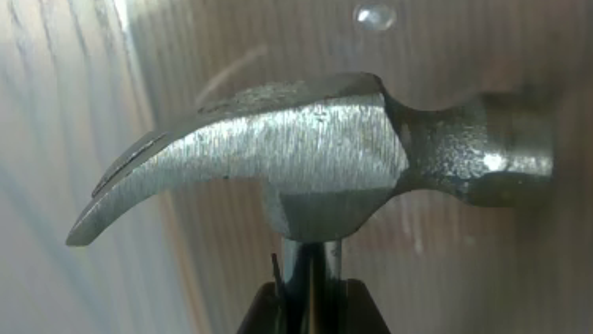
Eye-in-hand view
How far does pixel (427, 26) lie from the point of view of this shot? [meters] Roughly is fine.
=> 0.15 m.
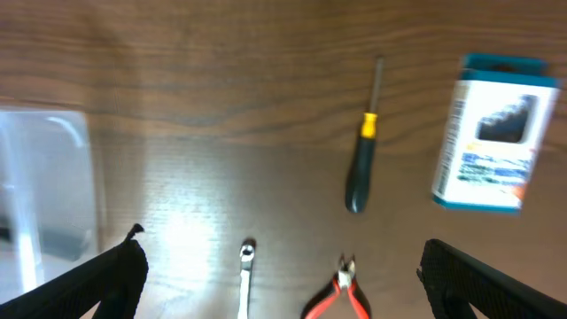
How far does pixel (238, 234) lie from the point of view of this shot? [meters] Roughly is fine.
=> 0.31 m.
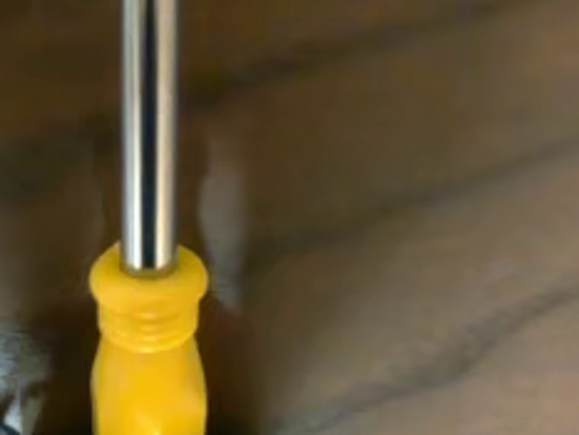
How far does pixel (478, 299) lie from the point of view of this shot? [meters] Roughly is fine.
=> 0.09 m.
